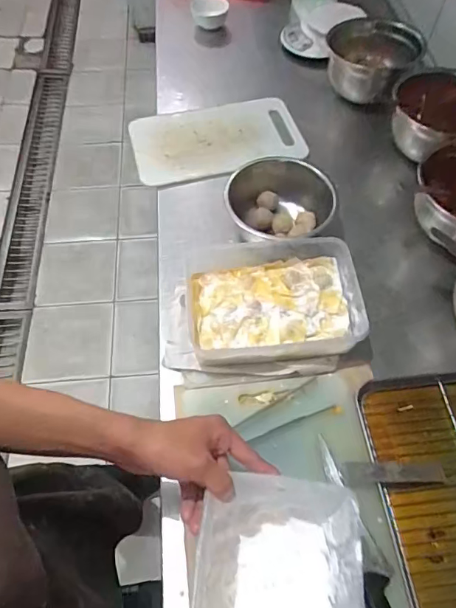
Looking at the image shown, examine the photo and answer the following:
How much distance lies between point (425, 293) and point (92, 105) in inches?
82.49

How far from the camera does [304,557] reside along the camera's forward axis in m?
0.48

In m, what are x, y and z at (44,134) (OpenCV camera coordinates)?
(-0.893, -0.825, 2.191)

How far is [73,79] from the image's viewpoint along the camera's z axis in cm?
228.8

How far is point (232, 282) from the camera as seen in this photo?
0.68 m

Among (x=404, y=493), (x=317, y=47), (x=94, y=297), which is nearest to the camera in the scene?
(x=404, y=493)

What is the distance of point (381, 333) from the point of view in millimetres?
700

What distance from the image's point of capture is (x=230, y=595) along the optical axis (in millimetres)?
465

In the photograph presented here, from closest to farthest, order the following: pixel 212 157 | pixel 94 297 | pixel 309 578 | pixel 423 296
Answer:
pixel 309 578 → pixel 423 296 → pixel 212 157 → pixel 94 297

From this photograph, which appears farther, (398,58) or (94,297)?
(94,297)

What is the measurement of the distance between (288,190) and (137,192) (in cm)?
129.2

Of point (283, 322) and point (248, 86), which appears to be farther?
point (248, 86)

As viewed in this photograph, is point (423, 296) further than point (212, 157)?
No

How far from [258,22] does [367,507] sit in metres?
1.07

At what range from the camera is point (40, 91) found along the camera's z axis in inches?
89.54

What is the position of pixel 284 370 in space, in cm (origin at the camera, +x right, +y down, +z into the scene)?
(7.7, 9.1, 61.6)

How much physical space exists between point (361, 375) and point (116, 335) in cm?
120.7

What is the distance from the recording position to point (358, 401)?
60.5 cm

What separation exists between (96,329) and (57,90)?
141.0cm

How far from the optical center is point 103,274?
1.77 m

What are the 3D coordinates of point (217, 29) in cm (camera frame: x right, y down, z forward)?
(-2.6, -66.2, 108.7)

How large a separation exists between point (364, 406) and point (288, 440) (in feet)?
0.37

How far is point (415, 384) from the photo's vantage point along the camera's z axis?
61.3 cm
